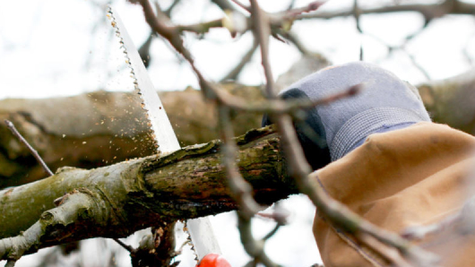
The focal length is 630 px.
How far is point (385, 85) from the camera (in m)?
0.543
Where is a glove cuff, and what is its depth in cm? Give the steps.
Pixel: (369, 127)
Endpoints: (330, 144), (412, 110)
Size in the image = √((412 − 330)² + (144 − 110)²) = 89 px
Real size ≈ 7.4 cm
Distance from the camera = focal length × real size / size in the image = 630 × 7.4 / 89 = 52.4 cm
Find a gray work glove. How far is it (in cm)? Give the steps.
Pixel: (353, 110)
Endpoints: (263, 124), (416, 90)
Size in the image = √((416 − 263)² + (124 − 90)²) = 157 px
Real size ≈ 13.2 cm
Distance from the camera = focal length × real size / size in the image = 630 × 13.2 / 157 = 53.0 cm
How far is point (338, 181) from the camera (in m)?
0.456
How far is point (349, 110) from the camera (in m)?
0.530
